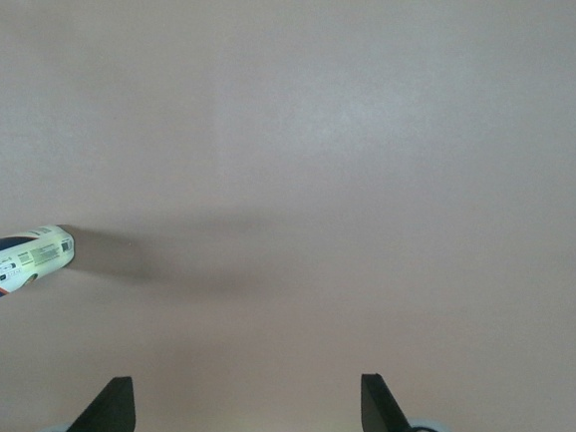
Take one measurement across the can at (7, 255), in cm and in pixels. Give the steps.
Actual size ~ 7.5 cm
Endpoints: (2, 237), (16, 289)
Apparent size = sqrt((16 - 2)**2 + (289 - 237)**2) = 54 px
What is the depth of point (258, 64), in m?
0.58
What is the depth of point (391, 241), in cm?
62.8
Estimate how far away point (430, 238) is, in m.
0.62
